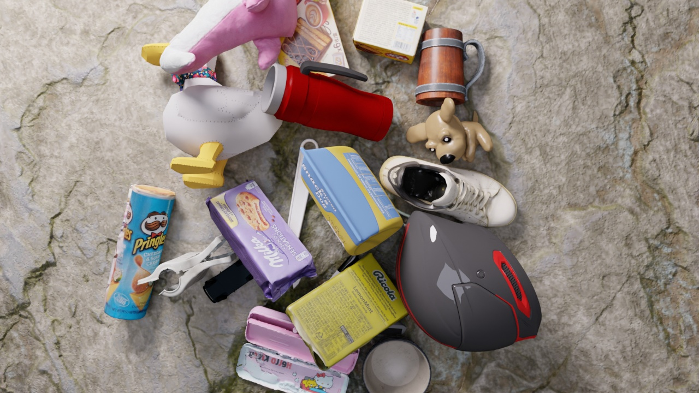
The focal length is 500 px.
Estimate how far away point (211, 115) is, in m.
0.753
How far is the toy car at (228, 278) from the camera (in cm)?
88.5
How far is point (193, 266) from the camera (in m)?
0.797
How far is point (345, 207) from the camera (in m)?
0.716
